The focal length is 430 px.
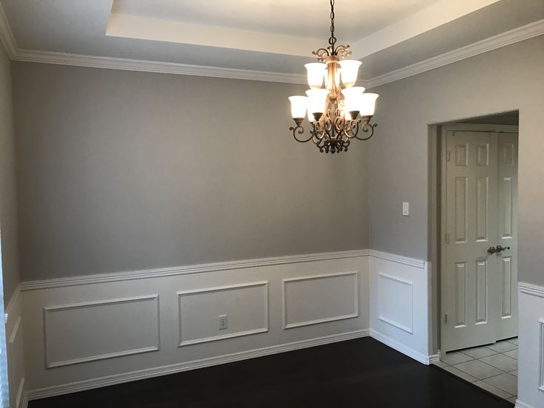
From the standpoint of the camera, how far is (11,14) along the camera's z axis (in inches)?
95.4

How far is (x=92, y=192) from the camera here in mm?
3297

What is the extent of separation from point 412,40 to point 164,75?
1.93 meters

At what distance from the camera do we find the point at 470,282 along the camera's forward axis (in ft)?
12.9

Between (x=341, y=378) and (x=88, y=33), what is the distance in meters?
3.16

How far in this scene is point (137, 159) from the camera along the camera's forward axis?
11.2 ft

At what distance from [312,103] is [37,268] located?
2.39 m

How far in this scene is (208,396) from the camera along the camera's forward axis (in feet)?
10.5

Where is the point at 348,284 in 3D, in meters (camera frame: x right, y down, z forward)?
(0.77, 0.81, 4.27)

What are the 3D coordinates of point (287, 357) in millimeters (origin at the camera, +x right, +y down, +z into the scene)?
(145, 1396, 3875)

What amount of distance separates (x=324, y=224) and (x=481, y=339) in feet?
5.97

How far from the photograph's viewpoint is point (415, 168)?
12.2ft

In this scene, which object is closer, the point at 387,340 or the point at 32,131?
the point at 32,131

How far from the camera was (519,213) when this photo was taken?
9.39 ft

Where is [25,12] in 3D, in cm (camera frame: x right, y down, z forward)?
(-140, -108, 242)

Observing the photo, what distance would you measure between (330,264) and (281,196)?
86 centimetres

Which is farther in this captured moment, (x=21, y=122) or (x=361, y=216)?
(x=361, y=216)

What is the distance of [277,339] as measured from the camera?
397 centimetres

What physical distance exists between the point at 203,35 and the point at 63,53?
3.42 ft

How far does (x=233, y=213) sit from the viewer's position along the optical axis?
12.3 ft
